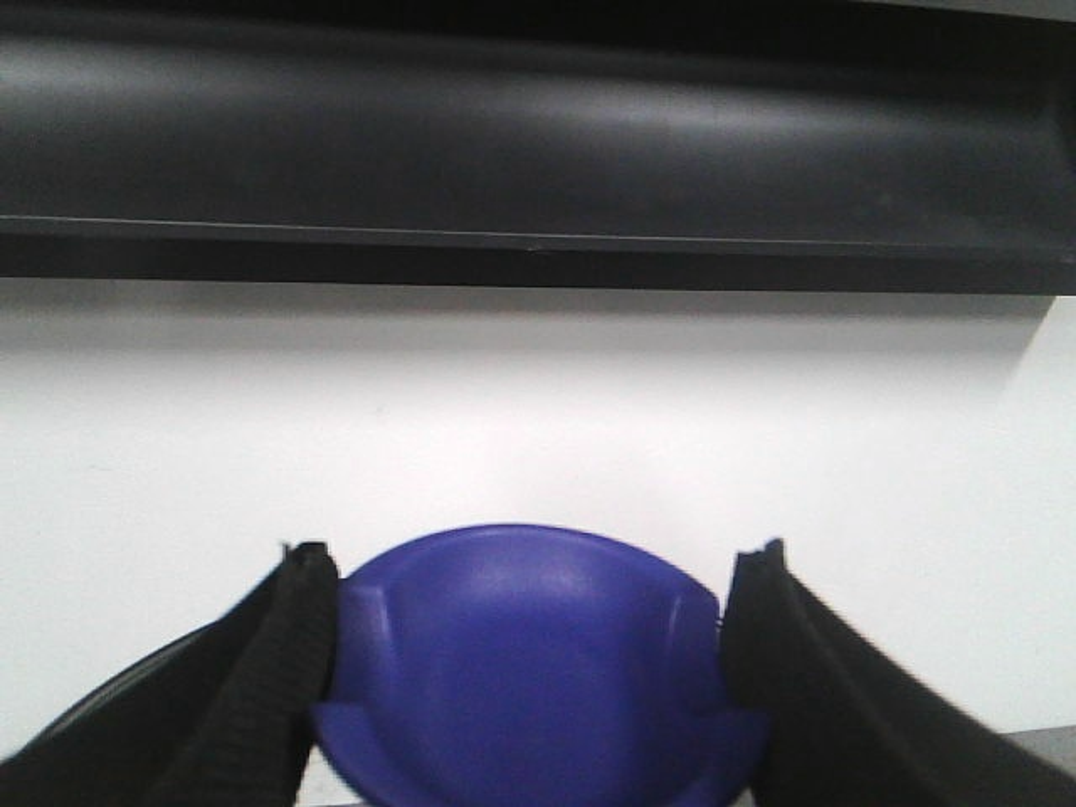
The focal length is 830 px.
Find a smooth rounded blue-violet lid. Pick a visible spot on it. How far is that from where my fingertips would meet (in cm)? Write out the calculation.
Where the fingertips would meet: pixel (536, 605), depth ~ 11.6 cm
Smooth rounded blue-violet lid: pixel (525, 664), depth ~ 11.8 cm
Ahead = object depth - fingertip depth = 11.8 - 11.6 = 0.2 cm
Right of the fingertips ~ -0.2 cm
Down from the fingertips ~ 0.9 cm
Total distance = sqrt(ahead**2 + right**2 + down**2) = sqrt(0.2**2 + (-0.2)**2 + 0.9**2) = 0.9 cm
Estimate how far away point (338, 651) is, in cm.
10.9
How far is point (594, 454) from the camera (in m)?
0.437
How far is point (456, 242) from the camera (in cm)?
32.2
